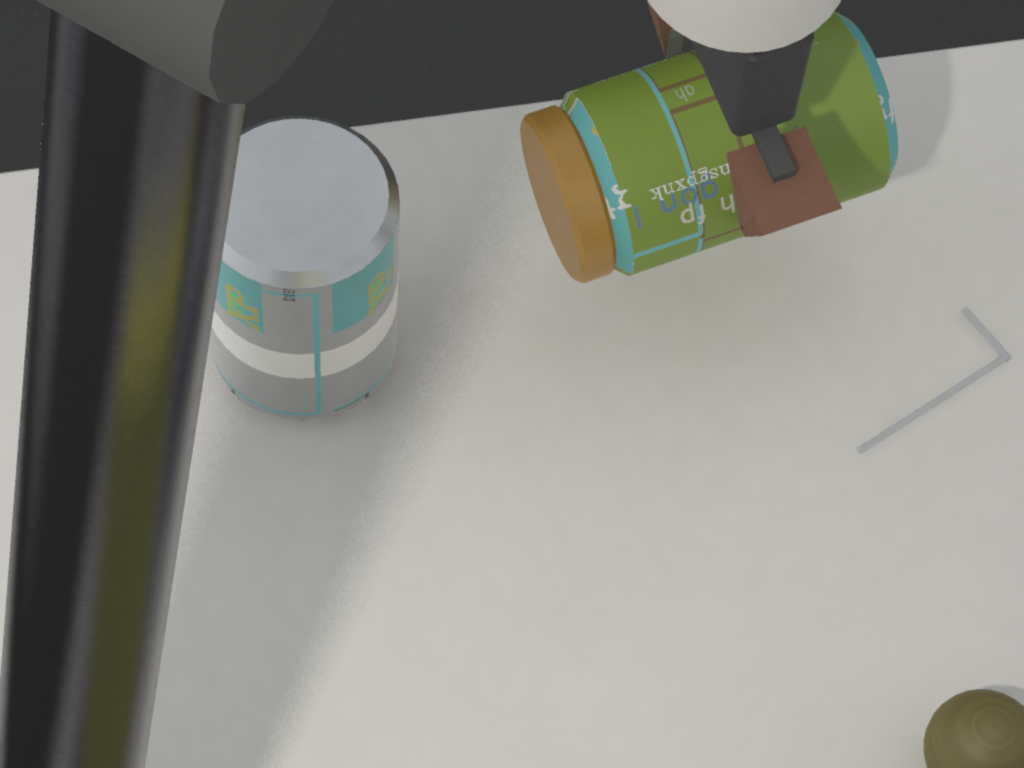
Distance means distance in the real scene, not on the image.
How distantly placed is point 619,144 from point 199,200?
0.476 m

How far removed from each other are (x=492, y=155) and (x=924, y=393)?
204 mm

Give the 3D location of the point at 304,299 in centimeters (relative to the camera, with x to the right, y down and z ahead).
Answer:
(-7.5, -3.0, 97.1)

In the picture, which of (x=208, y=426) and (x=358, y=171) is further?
(x=208, y=426)

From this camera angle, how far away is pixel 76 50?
0.508 meters

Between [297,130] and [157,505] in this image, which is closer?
[157,505]

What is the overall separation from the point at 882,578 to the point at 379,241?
23.8 cm

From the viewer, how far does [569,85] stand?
189.4cm

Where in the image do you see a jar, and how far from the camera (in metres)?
[669,144], 1.001 metres

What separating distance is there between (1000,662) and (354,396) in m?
0.268

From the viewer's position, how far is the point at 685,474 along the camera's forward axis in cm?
105.4

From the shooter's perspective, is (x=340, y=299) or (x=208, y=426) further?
(x=208, y=426)

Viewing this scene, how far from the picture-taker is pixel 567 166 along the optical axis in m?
0.999

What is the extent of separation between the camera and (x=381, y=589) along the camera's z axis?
1024 millimetres

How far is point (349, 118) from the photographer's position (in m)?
1.872

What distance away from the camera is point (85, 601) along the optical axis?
628mm

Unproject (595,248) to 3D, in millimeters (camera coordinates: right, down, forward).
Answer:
(31, -51, 1008)

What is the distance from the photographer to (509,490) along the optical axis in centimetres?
104.7
